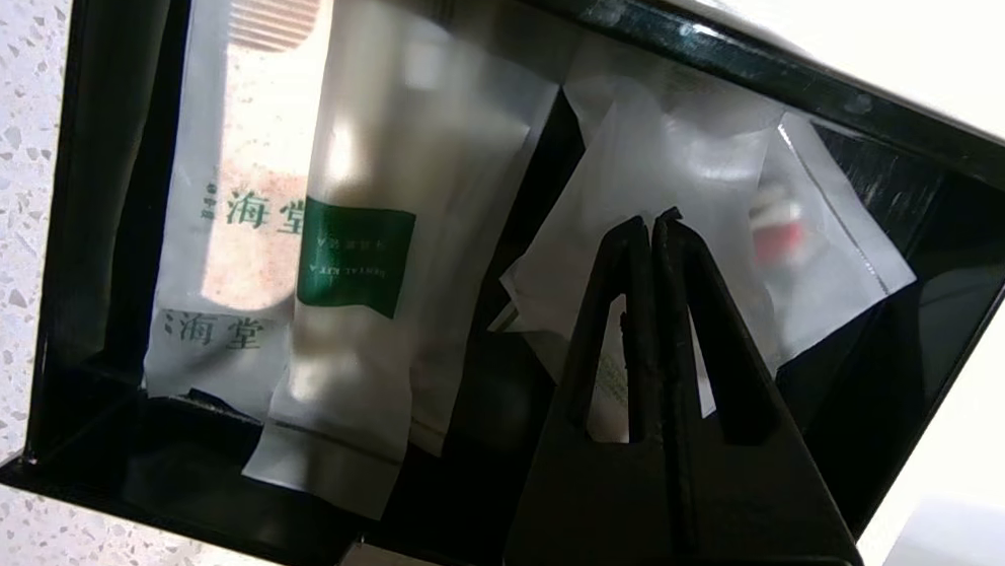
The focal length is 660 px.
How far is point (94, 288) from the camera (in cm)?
17.1
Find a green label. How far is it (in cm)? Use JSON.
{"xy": [355, 237], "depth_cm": 16.1}
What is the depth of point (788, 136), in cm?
16.0
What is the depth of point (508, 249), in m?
0.17
